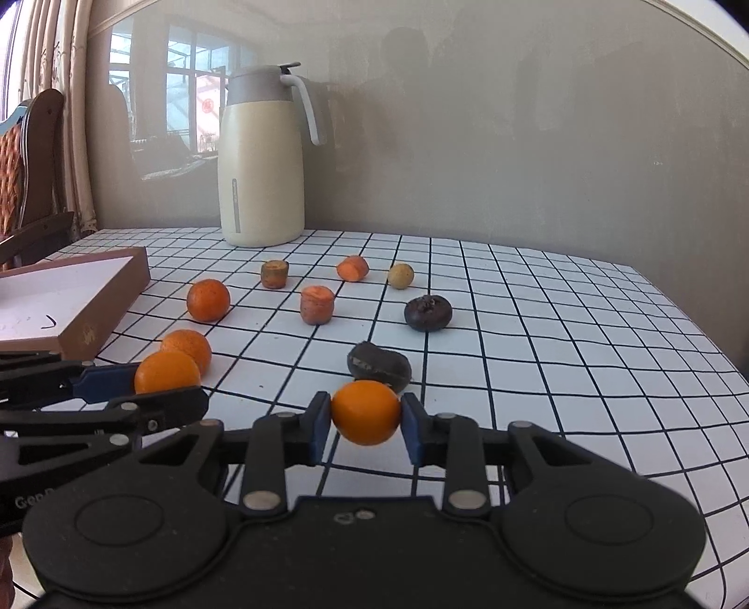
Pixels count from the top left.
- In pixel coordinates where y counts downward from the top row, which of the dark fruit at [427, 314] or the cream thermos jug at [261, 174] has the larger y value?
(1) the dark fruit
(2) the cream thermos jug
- (1)
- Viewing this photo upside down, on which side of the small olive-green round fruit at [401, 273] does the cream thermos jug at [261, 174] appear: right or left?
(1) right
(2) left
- (1)
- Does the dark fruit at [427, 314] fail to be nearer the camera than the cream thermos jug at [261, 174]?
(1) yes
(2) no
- (2)
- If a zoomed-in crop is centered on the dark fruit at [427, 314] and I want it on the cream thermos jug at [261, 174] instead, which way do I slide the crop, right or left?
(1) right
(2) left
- (2)
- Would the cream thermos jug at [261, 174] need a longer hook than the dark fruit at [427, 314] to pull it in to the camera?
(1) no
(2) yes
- (2)
